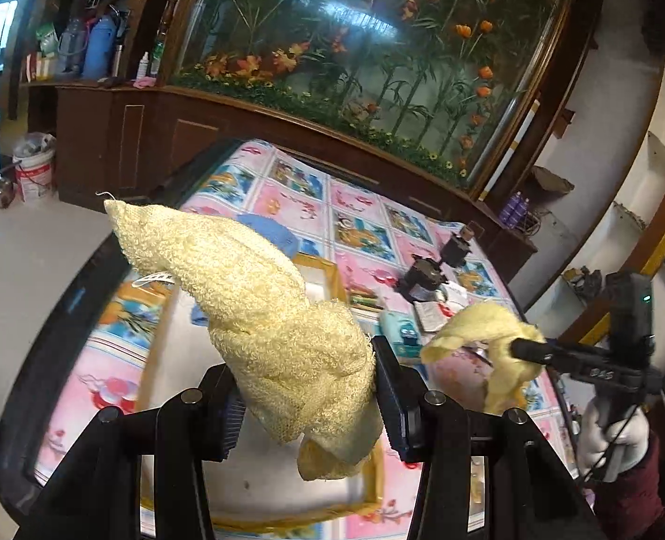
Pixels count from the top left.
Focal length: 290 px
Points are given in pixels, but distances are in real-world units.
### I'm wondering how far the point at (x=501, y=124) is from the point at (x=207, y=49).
64.0 inches

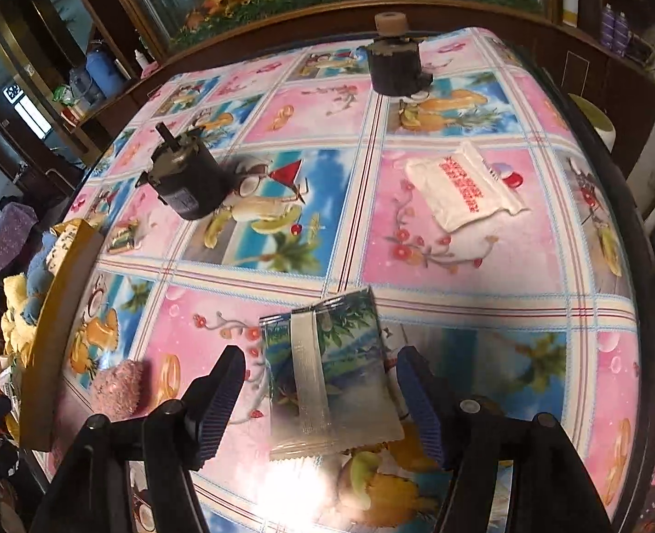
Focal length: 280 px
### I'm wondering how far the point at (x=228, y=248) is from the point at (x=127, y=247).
5.7 inches

